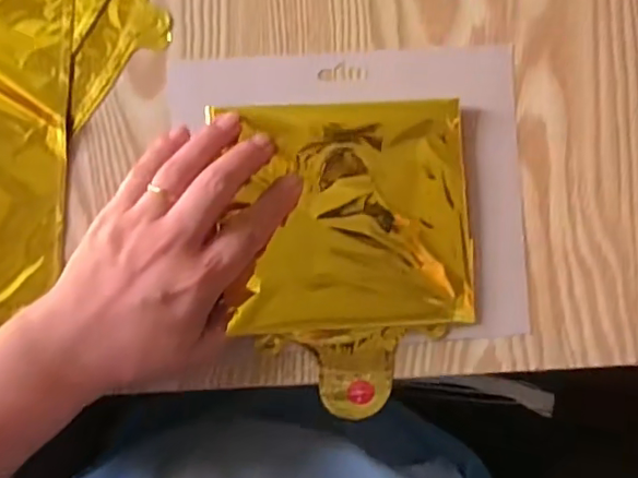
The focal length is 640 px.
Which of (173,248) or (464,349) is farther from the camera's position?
(464,349)

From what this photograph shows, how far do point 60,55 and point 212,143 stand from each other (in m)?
0.100

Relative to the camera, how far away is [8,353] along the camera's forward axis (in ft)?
0.976

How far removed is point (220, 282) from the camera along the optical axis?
1.040 ft

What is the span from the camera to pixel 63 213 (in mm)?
352

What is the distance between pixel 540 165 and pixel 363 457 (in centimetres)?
22.5

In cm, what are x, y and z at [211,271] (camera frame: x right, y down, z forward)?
(-5.3, 1.6, 31.2)

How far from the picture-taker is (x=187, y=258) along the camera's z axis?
1.011 ft

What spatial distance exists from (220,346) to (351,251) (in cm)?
8.8

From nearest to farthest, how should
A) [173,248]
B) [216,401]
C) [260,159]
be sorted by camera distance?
1. [173,248]
2. [260,159]
3. [216,401]

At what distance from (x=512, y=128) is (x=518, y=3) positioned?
71 millimetres

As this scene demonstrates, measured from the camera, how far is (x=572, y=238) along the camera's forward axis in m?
0.367

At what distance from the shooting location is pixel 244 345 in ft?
1.152

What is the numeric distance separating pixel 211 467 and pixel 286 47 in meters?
0.247

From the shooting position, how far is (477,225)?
36.0cm

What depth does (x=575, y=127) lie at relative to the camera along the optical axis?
0.366 meters

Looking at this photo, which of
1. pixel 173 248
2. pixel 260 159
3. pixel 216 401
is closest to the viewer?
pixel 173 248

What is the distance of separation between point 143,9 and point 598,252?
0.955 feet

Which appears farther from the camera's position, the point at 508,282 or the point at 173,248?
the point at 508,282

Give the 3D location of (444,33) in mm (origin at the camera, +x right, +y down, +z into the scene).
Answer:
(71, -117, 362)

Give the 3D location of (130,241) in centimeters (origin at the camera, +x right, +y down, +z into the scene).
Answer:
(-9.2, 0.1, 31.2)

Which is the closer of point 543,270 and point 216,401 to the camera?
point 543,270

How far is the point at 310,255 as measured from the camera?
1.128 feet
